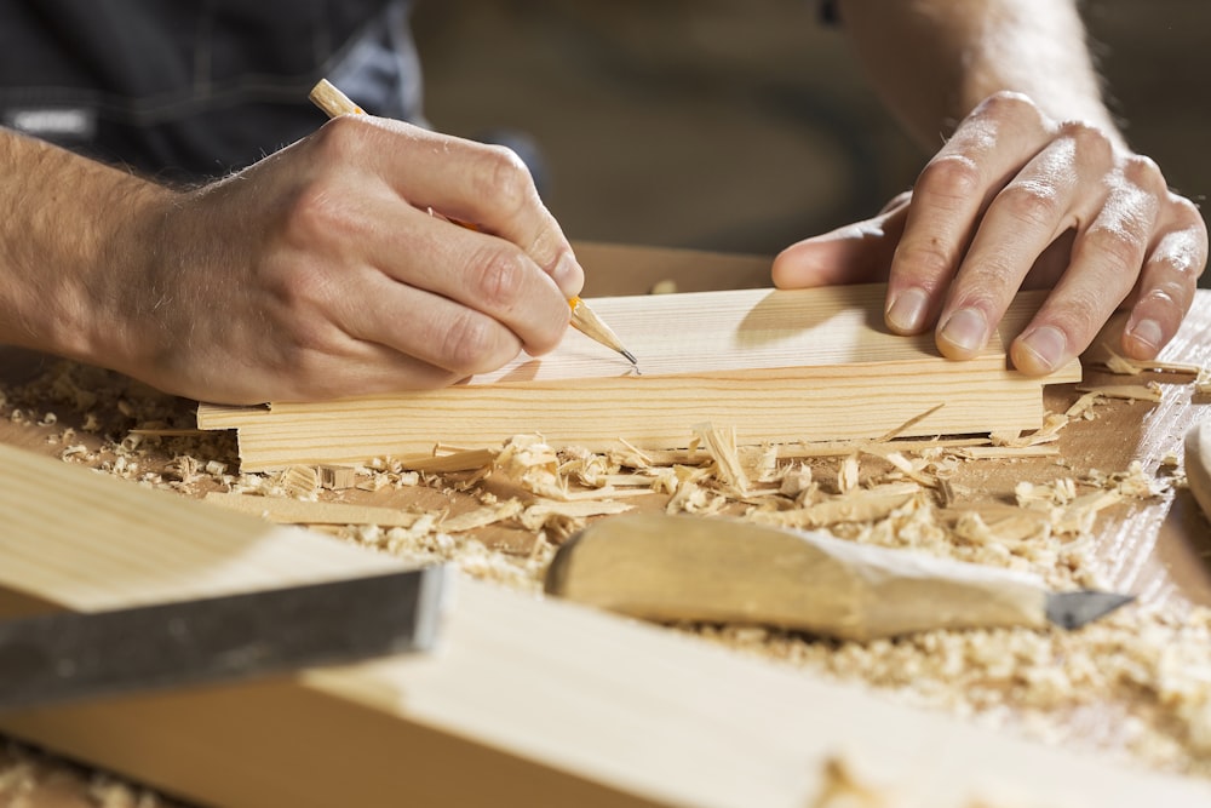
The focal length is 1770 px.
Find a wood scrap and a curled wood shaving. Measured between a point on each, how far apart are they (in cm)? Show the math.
Wood scrap: at (682, 388), depth ≈ 59.7 cm
Curled wood shaving: at (310, 510), depth ≈ 57.1 cm
Gap in the image plane ≈ 12.8 cm
Depth gap = 59.7 - 57.1 = 2.6 cm
Distance = √(gap in the image plane² + depth gap²) = √(12.8² + 2.6²) = 13.1 cm
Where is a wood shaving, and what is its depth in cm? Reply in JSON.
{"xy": [1147, 365], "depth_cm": 64.8}
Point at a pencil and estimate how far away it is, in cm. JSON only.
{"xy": [577, 304], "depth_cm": 60.3}
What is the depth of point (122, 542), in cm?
47.9
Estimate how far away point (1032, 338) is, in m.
0.602
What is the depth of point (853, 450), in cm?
60.0
